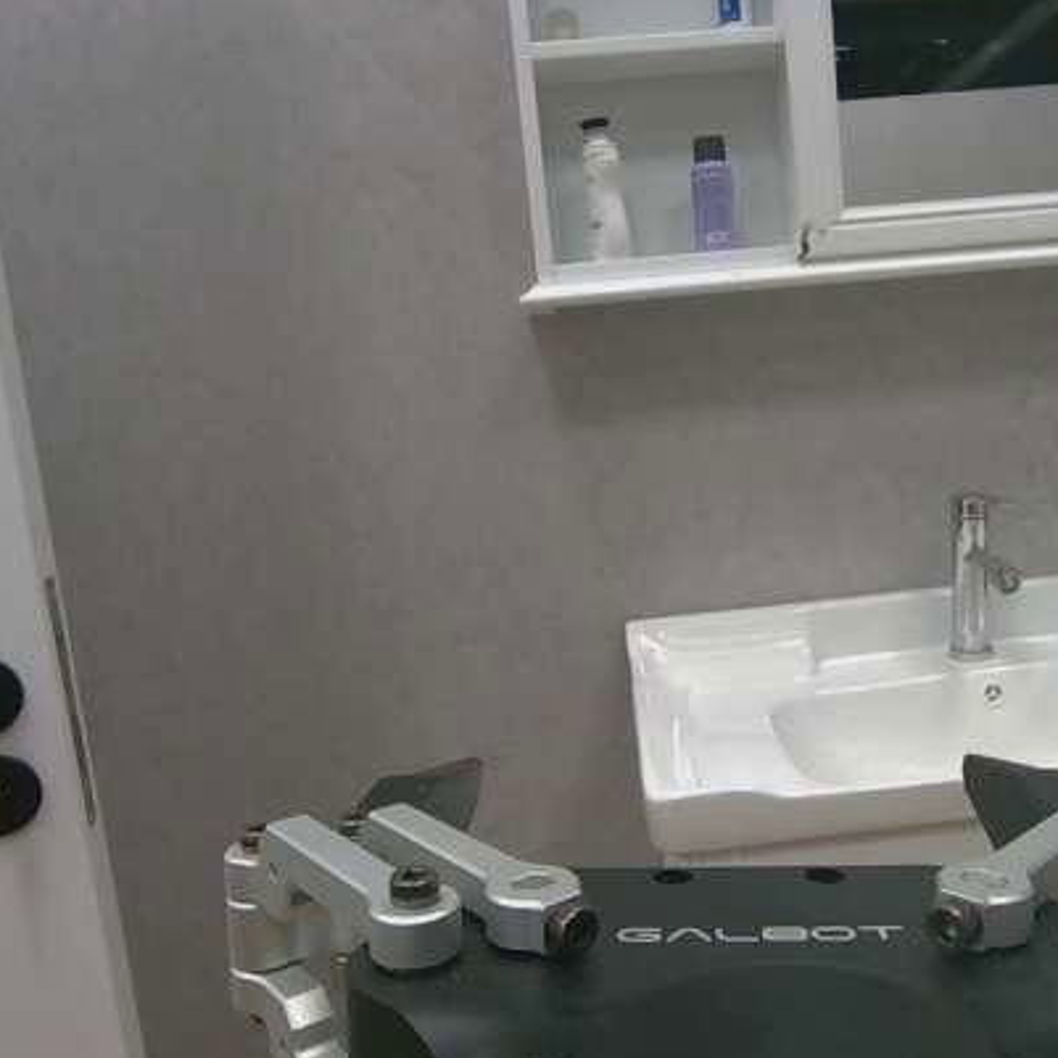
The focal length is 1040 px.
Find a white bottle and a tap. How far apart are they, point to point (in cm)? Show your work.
White bottle: at (610, 236), depth ≈ 103.0 cm
Tap: at (980, 571), depth ≈ 111.0 cm
Difference in the image plane ≈ 51.3 cm
Depth difference = 111.0 − 103.0 = 8.0 cm
Total distance = √(difference in the image plane² + depth difference²) = √(51.3² + 8.0²) = 51.9 cm
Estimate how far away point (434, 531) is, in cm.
114.1
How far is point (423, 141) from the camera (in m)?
1.079
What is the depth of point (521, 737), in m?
1.185
